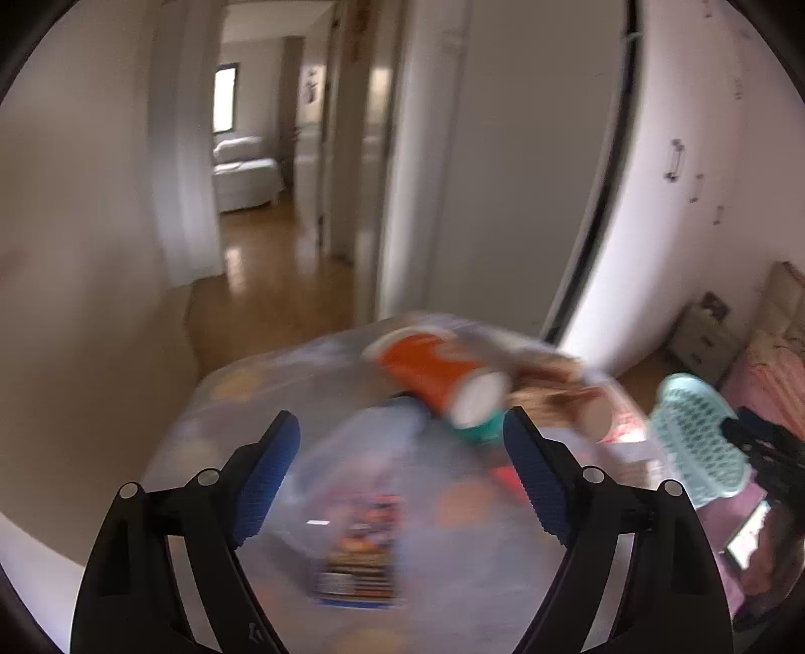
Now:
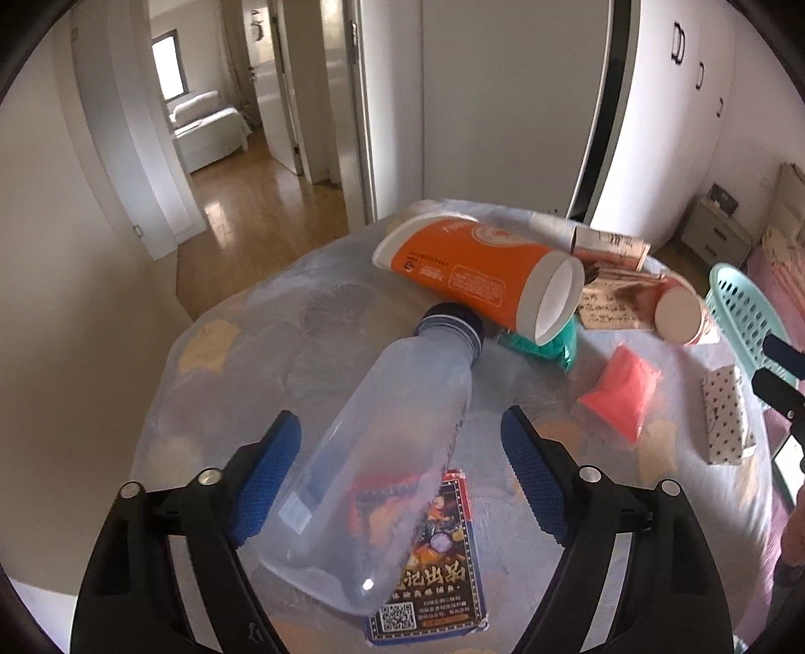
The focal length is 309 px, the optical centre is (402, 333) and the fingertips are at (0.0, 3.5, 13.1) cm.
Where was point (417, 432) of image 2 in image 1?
[372, 468]
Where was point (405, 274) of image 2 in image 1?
[386, 368]
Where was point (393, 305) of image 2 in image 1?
[373, 387]
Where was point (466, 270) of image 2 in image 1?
[423, 373]
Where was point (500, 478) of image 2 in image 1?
[425, 512]
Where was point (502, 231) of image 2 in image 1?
[457, 348]
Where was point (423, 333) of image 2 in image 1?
[387, 408]
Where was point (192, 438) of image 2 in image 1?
[216, 445]
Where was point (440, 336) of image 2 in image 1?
[398, 411]
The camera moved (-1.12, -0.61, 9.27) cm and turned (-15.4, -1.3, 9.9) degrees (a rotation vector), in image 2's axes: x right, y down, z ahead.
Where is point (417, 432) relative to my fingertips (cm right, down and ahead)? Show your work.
Same point in image 1: (372, 468)
Lens distortion: too large to triangulate
Depth by eye ≈ 11.6 cm
Right of the camera ≈ 0.6 cm
Down from the camera ≈ 3.9 cm
From the fingertips = (right, down, depth) − fingertips = (0.6, 3.9, 11.6) − (0.0, 3.5, 13.1) = (0.6, 0.4, -1.5) cm
Is that point where the fingertips would close? yes
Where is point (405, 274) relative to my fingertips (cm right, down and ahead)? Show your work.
Same point in image 1: (386, 368)
Lens distortion: small
With the camera's turn undone = (386, 368) rotated by (15.4, 1.3, -9.9) degrees = (392, 286)
Parallax in x = 392 − 405 = -13 px
Pixels from centre = 392 − 402 = -10 px
Depth = (focal length × move right − pixels from centre × move ahead) / parallax = (309 × (-1.12) − (-10) × 9.27) / (-13) = (-346.08 − (-92.7)) / (-13) = -253.38 / (-13) = 19.5 cm
Right of the camera = (x − centre x) × depth / focal length = (405 − 402) × 19.5 / 309 = 0.2 cm
Down from the camera = (y − centre y) × depth / focal length = (274 − 333) × 19.5 / 309 = -3.7 cm
From the fingertips = (right, down, depth) − fingertips = (0.2, -3.7, 19.5) − (0.0, 3.5, 13.1) = (0.2, -7.2, 6.4) cm
Is that point where the fingertips would close? no
